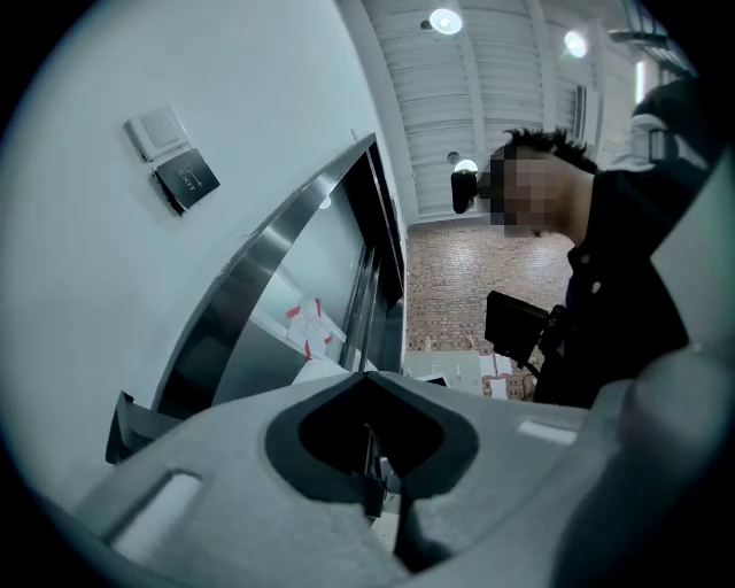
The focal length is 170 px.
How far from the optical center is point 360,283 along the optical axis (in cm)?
142.0

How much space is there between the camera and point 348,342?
3.599ft

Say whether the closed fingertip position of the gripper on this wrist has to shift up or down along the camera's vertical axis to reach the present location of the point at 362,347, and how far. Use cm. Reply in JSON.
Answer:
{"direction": "down", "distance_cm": 37.3}

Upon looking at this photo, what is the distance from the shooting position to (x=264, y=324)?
54.2cm

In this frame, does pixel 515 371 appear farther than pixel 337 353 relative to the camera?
Yes

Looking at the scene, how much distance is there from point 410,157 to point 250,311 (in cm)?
497.5

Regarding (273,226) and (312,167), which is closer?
(273,226)

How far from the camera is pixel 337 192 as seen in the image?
1.159 metres

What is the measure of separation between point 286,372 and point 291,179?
2.227 ft

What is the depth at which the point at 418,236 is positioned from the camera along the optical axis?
14.140 ft

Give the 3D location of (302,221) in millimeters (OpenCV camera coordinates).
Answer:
(-174, -188, 425)

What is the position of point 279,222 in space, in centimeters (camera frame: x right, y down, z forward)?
(-19.7, -15.5, 34.7)

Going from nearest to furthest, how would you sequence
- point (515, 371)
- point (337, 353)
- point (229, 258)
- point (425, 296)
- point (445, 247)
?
1. point (229, 258)
2. point (337, 353)
3. point (515, 371)
4. point (425, 296)
5. point (445, 247)

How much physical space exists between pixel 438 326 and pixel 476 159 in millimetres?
4430

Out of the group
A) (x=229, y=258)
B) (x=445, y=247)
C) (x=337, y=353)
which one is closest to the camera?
(x=229, y=258)

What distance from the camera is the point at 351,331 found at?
3.747 ft

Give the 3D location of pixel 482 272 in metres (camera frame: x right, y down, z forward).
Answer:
(2.195, -0.365, 2.963)

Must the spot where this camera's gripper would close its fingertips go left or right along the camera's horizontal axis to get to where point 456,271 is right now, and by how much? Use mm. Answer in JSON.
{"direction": "right", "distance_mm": 1718}

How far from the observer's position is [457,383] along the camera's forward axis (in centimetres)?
163.8

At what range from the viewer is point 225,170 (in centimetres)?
24.3

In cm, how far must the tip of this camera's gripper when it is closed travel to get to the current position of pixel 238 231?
36.7

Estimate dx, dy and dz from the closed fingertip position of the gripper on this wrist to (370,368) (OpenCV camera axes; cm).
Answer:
(1.3, 68.5, 148.3)

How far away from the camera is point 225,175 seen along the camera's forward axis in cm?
24.5

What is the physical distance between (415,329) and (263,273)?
2.561m

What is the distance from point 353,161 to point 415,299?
8.233 ft

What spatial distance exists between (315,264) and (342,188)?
31.62 inches

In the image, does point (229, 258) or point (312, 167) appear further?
point (312, 167)
